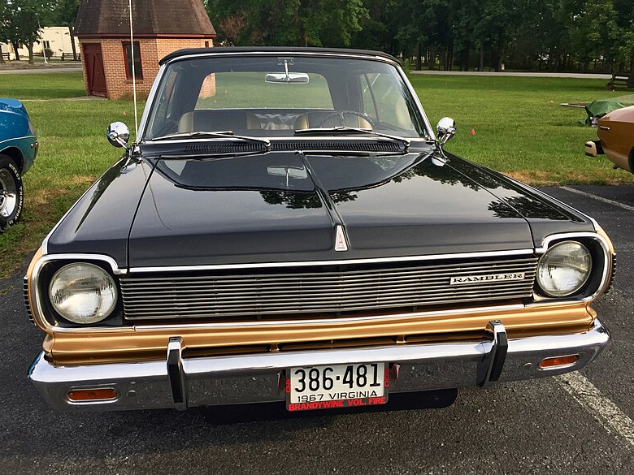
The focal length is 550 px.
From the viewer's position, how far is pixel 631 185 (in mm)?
7916

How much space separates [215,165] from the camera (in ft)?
9.00

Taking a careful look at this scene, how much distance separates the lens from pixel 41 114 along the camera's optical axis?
53.3 ft

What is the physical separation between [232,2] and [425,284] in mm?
53151

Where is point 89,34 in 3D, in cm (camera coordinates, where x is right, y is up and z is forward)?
(-928, 830, 2236)

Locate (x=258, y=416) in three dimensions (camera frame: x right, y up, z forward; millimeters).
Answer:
(-241, -742, 2273)

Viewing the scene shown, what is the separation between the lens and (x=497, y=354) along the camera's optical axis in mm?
2084

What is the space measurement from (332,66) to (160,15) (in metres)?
21.9

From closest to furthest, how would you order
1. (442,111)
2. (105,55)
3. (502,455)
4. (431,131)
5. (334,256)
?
(334,256) < (502,455) < (431,131) < (442,111) < (105,55)

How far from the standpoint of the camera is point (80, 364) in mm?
1995

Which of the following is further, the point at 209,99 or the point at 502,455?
the point at 209,99

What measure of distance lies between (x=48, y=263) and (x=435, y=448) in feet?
5.82

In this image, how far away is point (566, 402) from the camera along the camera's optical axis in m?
2.80

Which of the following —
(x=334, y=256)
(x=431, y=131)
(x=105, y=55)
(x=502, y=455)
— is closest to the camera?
(x=334, y=256)

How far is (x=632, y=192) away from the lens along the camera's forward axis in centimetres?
751

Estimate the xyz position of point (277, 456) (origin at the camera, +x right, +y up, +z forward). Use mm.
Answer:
(-171, -953, 2380)

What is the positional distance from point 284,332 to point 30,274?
92cm

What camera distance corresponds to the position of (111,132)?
11.4 feet

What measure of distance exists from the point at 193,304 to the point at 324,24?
1900 inches

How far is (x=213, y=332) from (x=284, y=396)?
0.36 m

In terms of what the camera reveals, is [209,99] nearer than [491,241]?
No

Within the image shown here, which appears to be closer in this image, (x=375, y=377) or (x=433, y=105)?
(x=375, y=377)

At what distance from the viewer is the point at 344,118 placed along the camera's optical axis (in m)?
3.53
